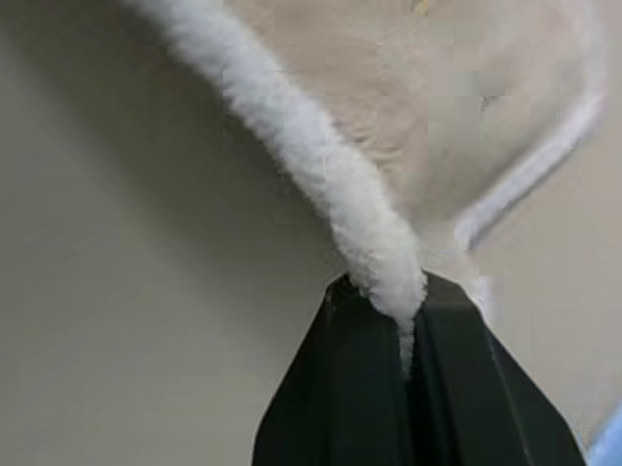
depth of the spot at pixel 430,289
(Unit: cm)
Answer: 8 centimeters.
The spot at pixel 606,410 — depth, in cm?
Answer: 20 centimeters.
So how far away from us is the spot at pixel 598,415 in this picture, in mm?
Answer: 196 millimeters.
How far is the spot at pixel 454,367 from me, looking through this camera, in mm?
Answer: 68 millimeters.
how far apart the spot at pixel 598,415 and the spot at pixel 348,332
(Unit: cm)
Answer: 16 centimeters.
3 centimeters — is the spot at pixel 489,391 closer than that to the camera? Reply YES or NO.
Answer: NO.
